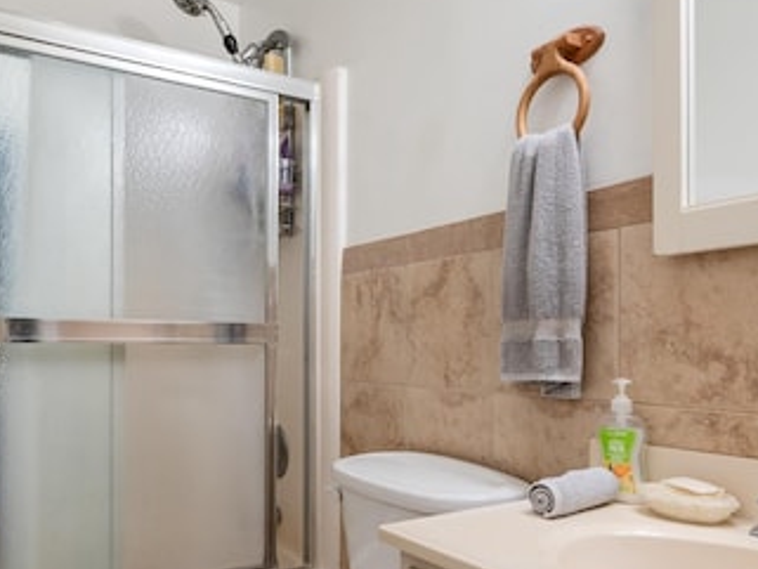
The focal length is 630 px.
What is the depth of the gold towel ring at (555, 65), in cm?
112.9
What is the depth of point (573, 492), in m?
0.890
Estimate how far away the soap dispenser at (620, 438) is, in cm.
96.5
